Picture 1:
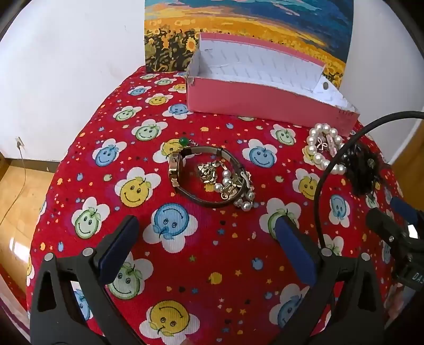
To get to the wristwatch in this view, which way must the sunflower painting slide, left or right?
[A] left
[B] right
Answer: B
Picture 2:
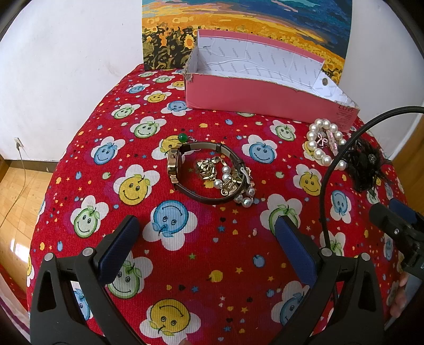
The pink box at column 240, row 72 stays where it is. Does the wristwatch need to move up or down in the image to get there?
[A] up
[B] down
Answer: A
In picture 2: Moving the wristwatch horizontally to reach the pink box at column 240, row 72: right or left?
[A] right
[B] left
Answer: A
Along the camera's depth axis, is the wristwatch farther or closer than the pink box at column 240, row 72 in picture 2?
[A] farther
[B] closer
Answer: B
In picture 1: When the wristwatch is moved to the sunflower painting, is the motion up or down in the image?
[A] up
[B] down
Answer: A
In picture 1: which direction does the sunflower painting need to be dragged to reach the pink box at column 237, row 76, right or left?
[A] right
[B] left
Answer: A
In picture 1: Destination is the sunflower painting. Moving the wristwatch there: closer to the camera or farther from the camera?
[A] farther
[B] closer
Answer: A
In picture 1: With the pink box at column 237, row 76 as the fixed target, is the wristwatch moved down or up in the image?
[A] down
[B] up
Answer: B
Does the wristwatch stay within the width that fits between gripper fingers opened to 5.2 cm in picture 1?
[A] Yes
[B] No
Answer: B
